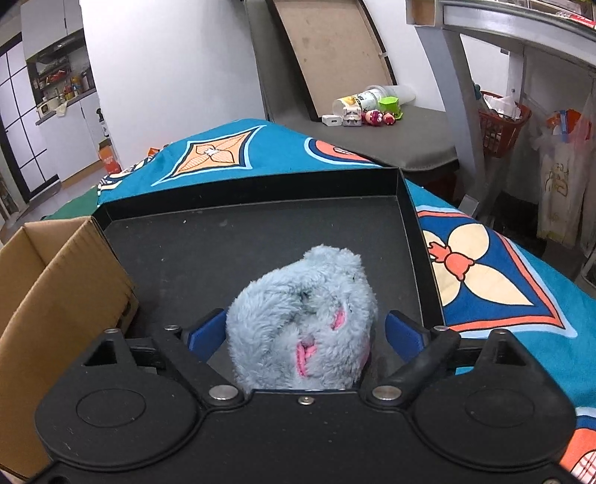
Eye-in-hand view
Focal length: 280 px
the spot at pixel [339, 181] distance from lens: 11.0 inches.
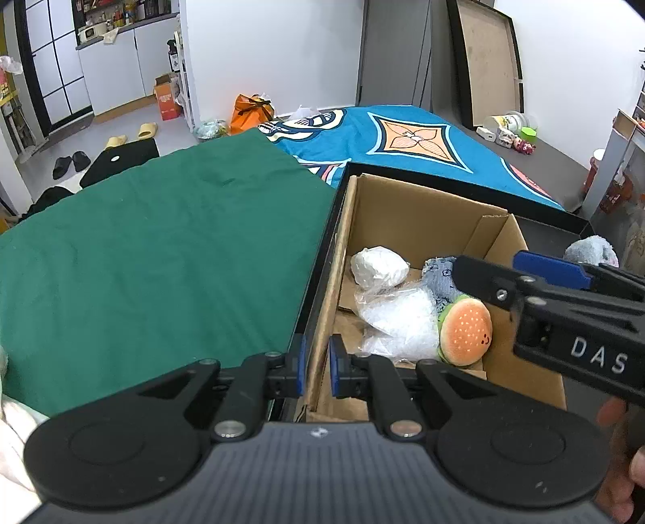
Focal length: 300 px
the spot at pixel [149, 146] distance from lens: 37.9 inches.
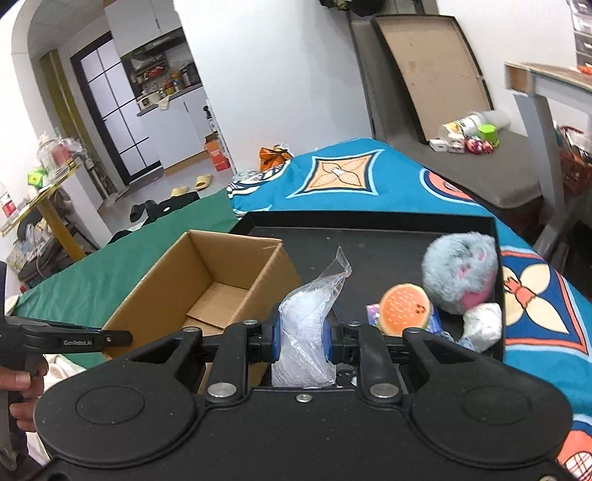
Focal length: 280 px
the spot at pixel [426, 208] distance from lens: 15.9 inches.
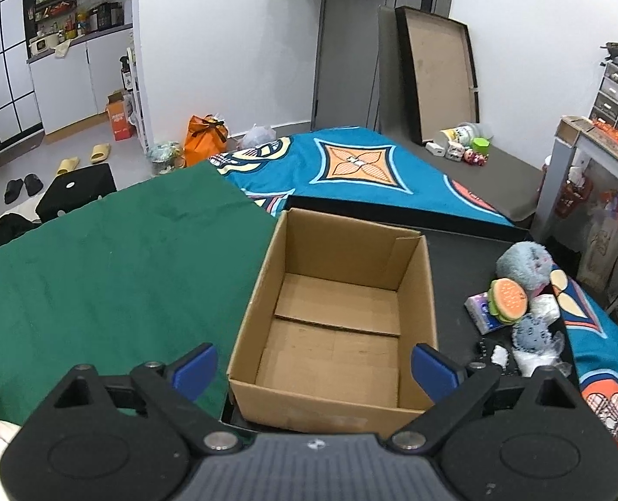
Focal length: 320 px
the spot at pixel [153, 142] distance from lens: 53.5 inches.
